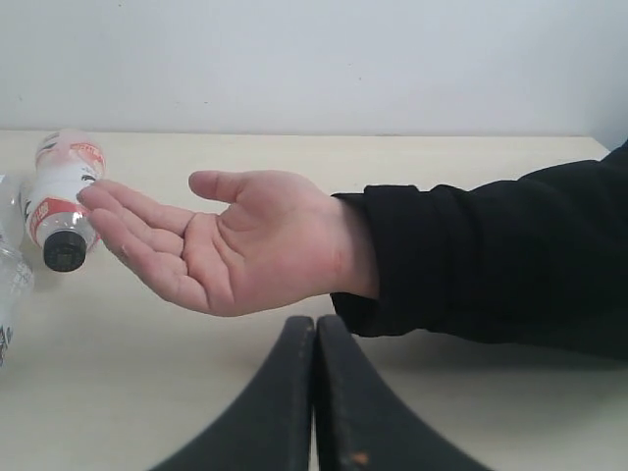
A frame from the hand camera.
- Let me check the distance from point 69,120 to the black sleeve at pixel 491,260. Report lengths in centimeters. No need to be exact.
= 62
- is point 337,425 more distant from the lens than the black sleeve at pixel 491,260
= No.
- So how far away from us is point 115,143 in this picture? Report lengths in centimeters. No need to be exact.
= 64
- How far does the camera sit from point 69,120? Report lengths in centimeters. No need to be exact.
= 68
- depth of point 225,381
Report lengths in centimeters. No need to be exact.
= 33
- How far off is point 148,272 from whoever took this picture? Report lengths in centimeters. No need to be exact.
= 24
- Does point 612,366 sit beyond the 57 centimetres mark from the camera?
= No.
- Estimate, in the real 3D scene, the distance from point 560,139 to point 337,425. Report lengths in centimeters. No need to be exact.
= 74
